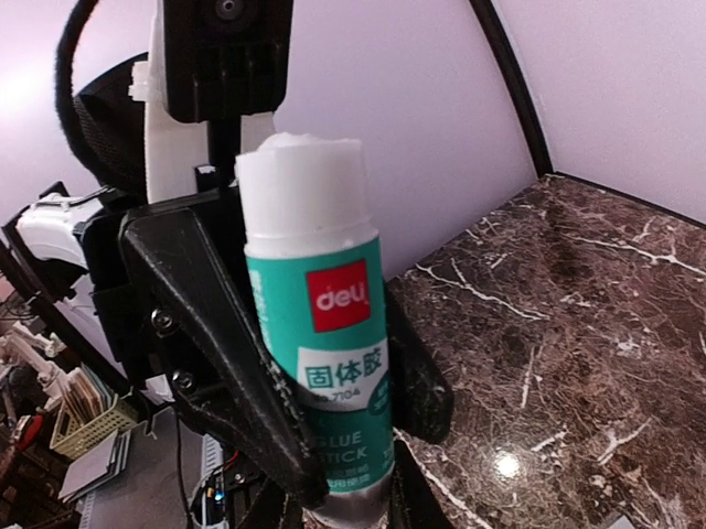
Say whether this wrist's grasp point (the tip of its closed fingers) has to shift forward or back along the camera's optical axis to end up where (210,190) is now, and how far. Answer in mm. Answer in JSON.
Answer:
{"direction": "forward", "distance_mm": 31}

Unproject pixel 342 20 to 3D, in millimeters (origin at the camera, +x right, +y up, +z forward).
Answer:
(0, 406, 539)

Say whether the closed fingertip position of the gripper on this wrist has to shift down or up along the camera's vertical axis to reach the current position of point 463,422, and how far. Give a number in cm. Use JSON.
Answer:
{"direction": "down", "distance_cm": 12.7}

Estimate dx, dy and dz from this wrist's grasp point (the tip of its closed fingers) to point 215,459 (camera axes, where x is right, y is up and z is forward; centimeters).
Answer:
(-20.2, -25.7, 43.3)

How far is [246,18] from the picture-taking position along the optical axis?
0.271 feet

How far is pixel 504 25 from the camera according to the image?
22.70 inches

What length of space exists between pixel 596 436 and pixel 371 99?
1.931 feet

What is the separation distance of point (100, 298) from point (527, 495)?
375 mm

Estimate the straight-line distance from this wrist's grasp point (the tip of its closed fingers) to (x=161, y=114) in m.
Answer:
0.120

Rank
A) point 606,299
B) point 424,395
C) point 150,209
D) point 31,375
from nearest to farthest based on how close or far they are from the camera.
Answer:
1. point 424,395
2. point 150,209
3. point 606,299
4. point 31,375

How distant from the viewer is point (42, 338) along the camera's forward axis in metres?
0.951

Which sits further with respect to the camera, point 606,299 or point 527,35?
point 527,35

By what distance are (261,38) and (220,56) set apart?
0.50 inches

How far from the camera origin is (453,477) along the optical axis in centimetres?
34.1

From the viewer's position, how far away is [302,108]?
1.915 feet

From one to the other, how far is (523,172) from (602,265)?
14.06 inches

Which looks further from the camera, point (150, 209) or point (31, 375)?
point (31, 375)

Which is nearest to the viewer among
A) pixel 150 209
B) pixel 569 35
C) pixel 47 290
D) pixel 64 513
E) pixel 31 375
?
pixel 150 209

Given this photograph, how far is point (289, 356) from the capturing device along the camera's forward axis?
0.062 m

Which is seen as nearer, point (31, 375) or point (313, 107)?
point (313, 107)

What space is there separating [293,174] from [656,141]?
2.043 ft

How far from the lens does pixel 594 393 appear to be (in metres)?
0.324

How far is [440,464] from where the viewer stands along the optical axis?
36.2 cm

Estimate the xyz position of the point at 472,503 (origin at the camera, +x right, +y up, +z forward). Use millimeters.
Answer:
(128, -234, 307)

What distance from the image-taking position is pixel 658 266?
0.383 meters

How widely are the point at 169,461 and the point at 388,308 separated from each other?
26.64 inches

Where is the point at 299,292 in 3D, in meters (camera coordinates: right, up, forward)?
(-0.007, -0.004, 0.058)
